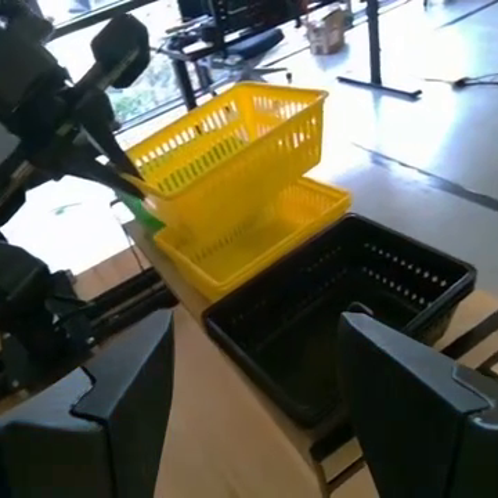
Q: If the robot picked up the black basket seen at 363,270, would it need to carry it left or right to reach the yellow basket seen at 222,168?
(A) right
(B) left
A: (B) left
Q: The yellow basket seen at 222,168 remains still. In the picture, must the black basket seen at 363,270 travel down or up to get to it?
(A) down
(B) up
A: (B) up
Q: Is the yellow basket seen at 222,168 skinnier than 40 centimeters?
(A) No
(B) Yes
A: (B) Yes
